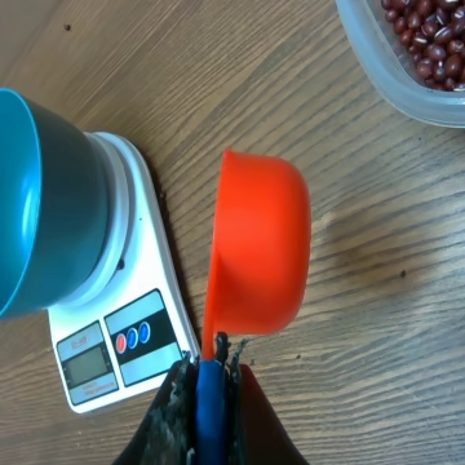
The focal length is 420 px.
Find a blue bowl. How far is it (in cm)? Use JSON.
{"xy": [8, 273], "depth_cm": 35.5}
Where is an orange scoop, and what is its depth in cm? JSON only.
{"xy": [260, 253], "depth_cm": 12.5}
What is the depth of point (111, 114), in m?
0.389
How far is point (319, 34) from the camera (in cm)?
25.7
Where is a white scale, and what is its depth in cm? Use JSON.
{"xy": [119, 322], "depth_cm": 31.6}
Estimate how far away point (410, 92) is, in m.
0.146
